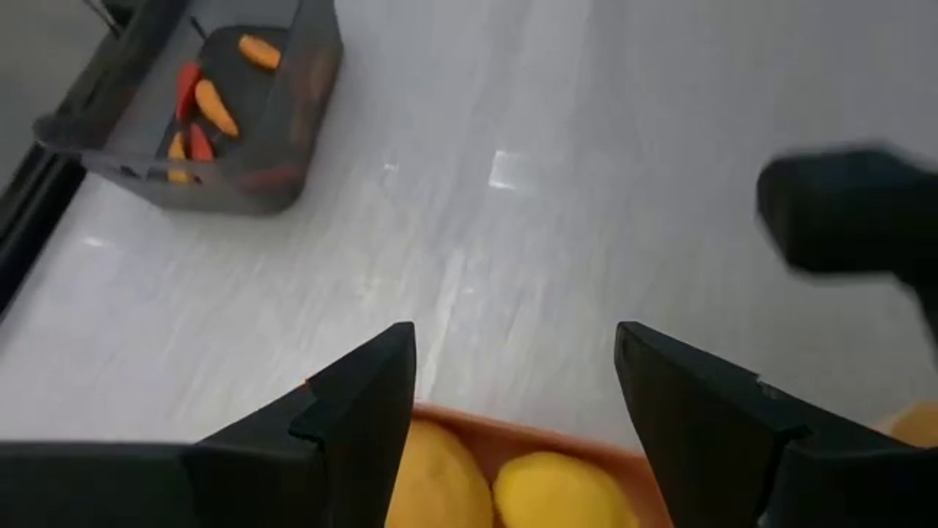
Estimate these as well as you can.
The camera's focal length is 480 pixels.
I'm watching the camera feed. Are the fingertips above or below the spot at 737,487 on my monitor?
Above.
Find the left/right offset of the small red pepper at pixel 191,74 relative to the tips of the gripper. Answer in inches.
Left by 9.2 in.
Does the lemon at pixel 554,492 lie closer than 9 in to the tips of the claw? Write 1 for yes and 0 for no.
1
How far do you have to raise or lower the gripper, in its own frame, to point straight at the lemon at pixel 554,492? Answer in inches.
Down by 4.6 in.
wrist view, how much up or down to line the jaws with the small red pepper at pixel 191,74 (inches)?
Up by 2.9 in.
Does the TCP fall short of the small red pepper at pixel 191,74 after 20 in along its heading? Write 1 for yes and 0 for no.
0
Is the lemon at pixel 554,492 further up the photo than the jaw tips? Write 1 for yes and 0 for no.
0.
